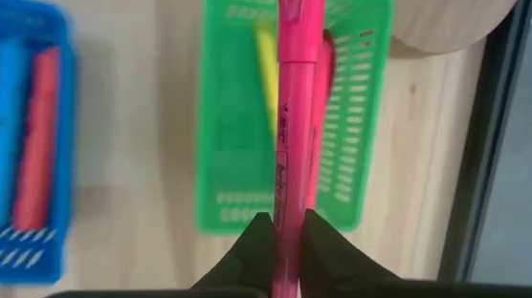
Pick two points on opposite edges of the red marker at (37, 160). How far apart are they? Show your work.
Physical span ≈ 12.0 cm
Opposite edges: (29, 231), (50, 48)
Span in the image = √((50 − 29)² + (231 − 48)²) = 184 px
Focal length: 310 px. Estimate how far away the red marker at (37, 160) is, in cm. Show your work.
Depth = focal length × physical span / span in the image = 310 × 12.0 / 184 = 20.2 cm
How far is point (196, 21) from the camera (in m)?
0.217
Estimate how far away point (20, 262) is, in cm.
18.7
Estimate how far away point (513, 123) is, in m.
0.274
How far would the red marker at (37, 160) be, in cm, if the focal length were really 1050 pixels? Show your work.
Depth = focal length × physical span / span in the image = 1050 × 12.0 / 184 = 68.5 cm
